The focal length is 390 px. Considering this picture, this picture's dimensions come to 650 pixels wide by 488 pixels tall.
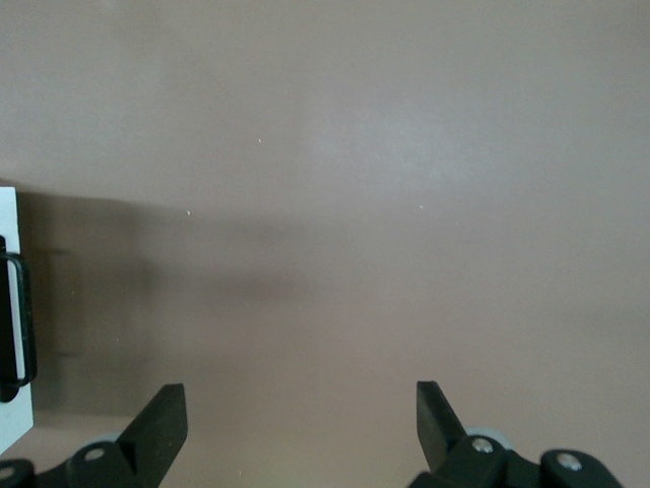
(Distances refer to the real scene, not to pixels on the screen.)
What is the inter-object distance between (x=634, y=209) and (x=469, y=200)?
0.792ft

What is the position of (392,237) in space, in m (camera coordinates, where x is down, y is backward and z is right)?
(-0.012, -0.583, 0.096)

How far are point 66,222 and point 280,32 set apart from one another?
0.424 m

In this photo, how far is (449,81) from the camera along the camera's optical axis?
54.6cm

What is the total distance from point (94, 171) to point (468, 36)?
56.9 cm

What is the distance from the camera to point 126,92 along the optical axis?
0.558 meters

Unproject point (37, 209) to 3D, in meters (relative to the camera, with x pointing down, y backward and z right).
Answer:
(-0.054, -0.589, -0.439)

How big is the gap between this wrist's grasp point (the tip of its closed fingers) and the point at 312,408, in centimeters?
50.9

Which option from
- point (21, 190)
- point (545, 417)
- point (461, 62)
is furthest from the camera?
point (545, 417)

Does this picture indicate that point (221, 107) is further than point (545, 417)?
No

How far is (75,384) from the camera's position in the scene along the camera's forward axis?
63.4 cm

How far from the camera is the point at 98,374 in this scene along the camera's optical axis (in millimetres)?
630

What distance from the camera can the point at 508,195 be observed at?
570 mm

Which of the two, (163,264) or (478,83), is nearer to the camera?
(478,83)

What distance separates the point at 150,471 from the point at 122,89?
57.7 centimetres

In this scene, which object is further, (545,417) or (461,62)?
(545,417)

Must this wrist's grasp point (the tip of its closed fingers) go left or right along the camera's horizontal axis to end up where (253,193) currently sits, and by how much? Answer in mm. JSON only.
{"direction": "left", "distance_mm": 98}

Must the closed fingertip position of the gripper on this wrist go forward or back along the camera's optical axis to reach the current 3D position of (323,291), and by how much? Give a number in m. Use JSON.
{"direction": "forward", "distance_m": 0.435}

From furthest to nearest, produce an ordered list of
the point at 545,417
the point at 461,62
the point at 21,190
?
the point at 545,417 > the point at 21,190 > the point at 461,62

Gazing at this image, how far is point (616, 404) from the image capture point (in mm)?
618

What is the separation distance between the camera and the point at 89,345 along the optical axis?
622mm

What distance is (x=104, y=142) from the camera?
57.1 cm

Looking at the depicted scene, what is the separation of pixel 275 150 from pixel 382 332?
317 millimetres

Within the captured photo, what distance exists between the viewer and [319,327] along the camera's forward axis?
0.609 metres

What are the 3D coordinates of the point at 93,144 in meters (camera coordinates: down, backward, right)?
(-0.148, -0.571, -0.342)

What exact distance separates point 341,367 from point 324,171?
30.4cm

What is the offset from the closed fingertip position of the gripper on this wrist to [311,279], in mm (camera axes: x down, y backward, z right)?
(-9, -433, -14)
